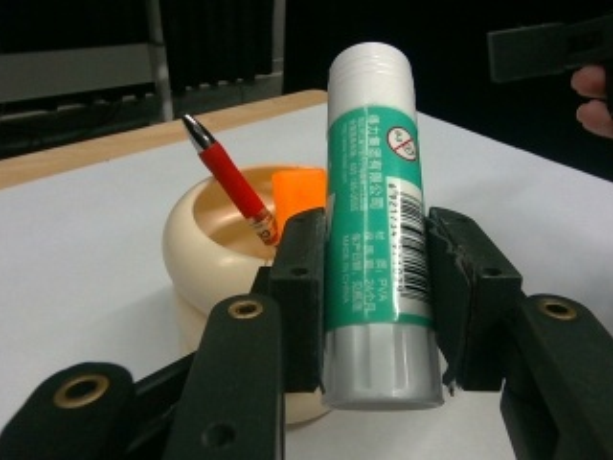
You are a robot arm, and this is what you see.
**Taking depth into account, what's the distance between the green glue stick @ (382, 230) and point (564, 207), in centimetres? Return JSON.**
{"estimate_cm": 40.7}

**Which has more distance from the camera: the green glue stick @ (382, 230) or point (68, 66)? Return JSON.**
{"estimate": "point (68, 66)"}

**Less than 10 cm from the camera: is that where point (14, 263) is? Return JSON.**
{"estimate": false}

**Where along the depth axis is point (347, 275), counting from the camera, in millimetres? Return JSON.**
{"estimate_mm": 81}

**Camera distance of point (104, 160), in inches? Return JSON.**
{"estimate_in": 17.9}

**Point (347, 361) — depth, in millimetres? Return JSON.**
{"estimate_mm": 74}

